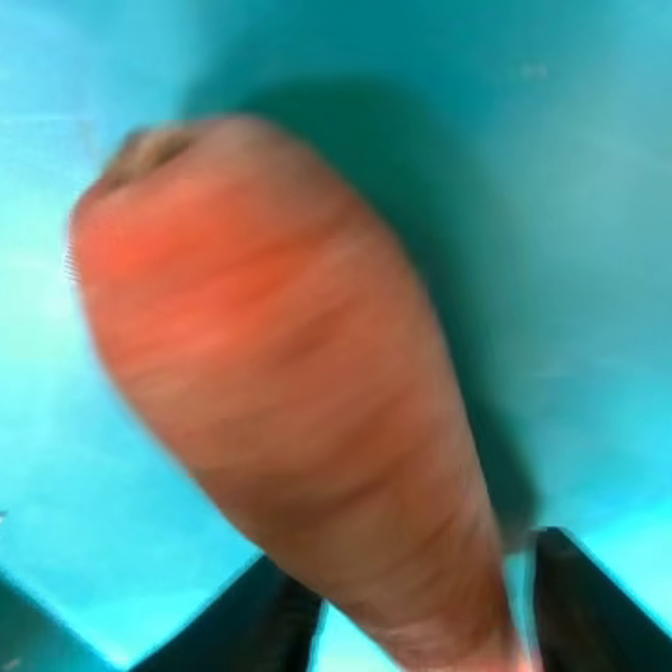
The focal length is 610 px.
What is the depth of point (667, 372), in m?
0.087
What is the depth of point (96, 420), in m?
0.078
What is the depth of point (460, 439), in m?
0.075
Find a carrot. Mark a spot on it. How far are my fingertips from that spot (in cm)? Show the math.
Where the fingertips would meet: pixel (423, 552), depth ~ 9.5 cm
Carrot: pixel (271, 348), depth ~ 5.6 cm
Forward = object depth - fingertip depth = 5.6 - 9.5 = -3.9 cm
Right of the fingertips ~ -1.4 cm
Down from the fingertips ~ -3.3 cm
Straight-line distance = sqrt(forward**2 + right**2 + down**2) = sqrt((-3.9)**2 + (-1.4)**2 + (-3.3)**2) = 5.3 cm
